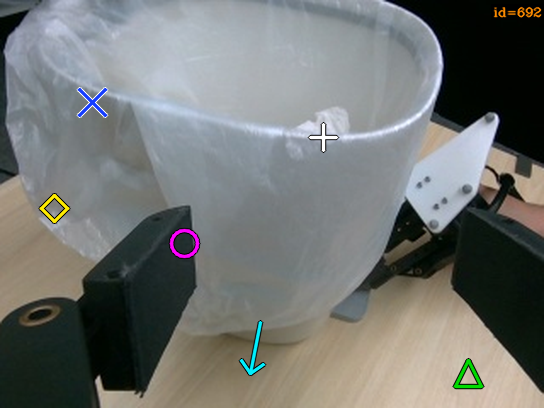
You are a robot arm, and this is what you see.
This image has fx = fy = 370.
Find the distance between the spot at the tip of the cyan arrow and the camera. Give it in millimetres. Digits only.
317

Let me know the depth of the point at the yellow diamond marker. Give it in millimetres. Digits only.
213

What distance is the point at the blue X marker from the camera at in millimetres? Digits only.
162

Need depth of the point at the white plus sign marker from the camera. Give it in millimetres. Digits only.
144

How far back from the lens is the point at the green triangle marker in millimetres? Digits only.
321

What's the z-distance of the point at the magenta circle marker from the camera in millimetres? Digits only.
94

